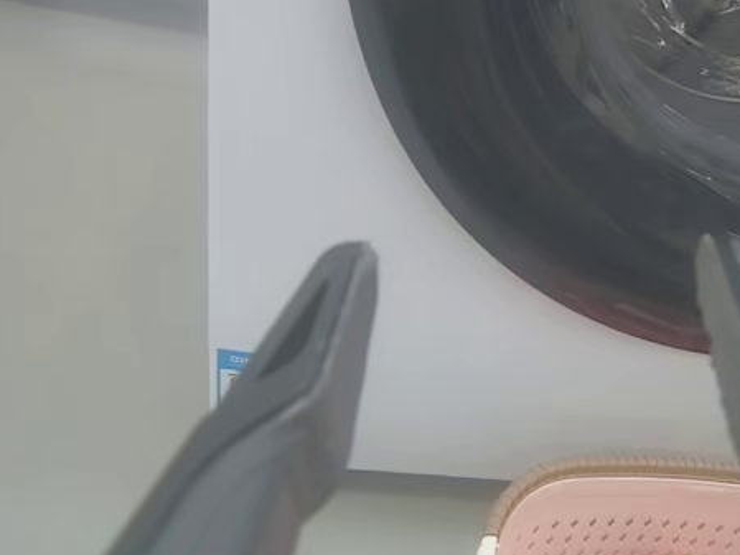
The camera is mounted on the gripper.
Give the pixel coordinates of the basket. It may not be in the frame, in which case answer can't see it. (618, 532)
